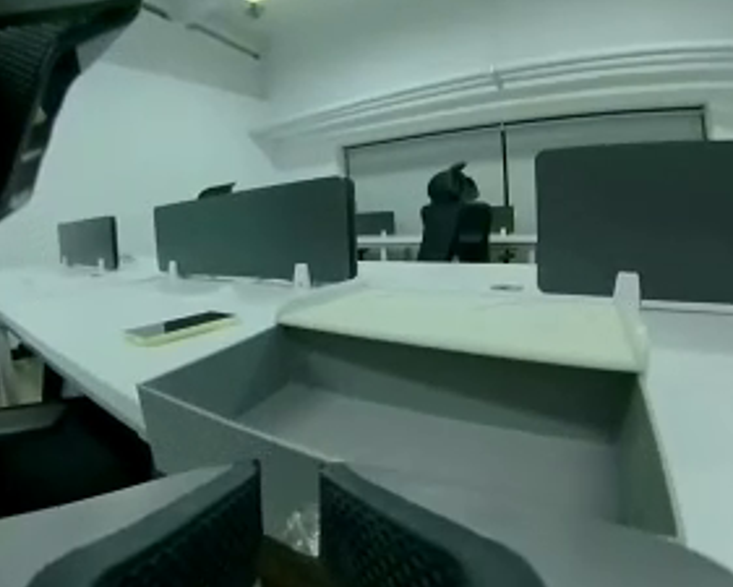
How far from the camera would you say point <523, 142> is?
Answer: From the lens, point <523, 142> is about 140.7 inches away.
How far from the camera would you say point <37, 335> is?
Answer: From the lens, point <37, 335> is about 18.4 inches away.
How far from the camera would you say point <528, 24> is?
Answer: From the lens, point <528, 24> is about 112.8 inches away.
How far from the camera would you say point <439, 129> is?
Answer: From the lens, point <439, 129> is about 152.8 inches away.
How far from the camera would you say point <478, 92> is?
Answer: From the lens, point <478, 92> is about 125.9 inches away.
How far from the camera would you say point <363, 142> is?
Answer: From the lens, point <363, 142> is about 170.5 inches away.
